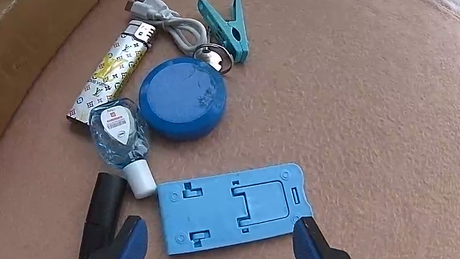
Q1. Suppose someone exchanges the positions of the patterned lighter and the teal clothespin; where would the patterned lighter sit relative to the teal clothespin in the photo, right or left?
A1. right

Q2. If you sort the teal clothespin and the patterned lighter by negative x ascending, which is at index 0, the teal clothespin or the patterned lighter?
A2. the teal clothespin

